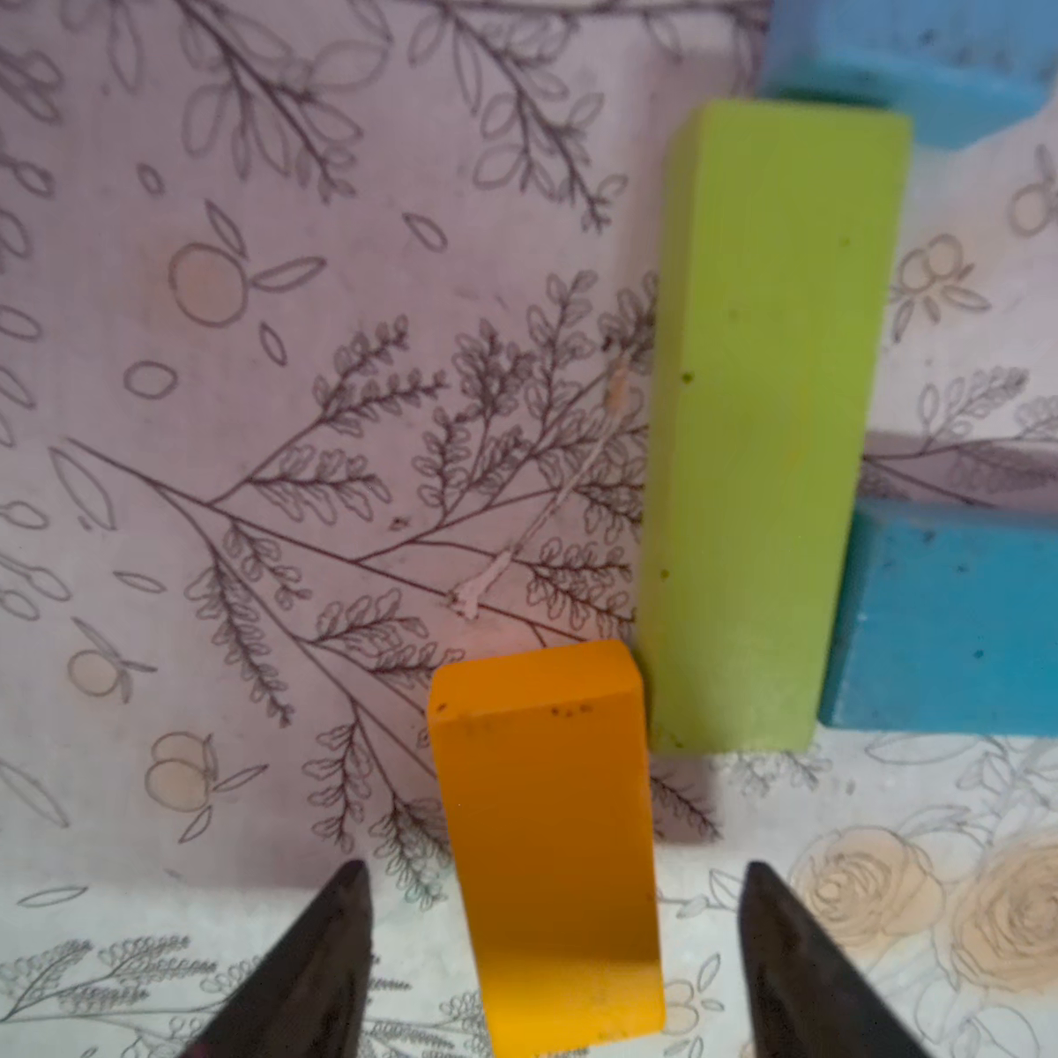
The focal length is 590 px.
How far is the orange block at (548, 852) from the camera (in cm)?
7.8
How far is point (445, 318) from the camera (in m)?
0.07
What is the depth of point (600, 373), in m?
0.08
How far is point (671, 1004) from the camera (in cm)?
11.2
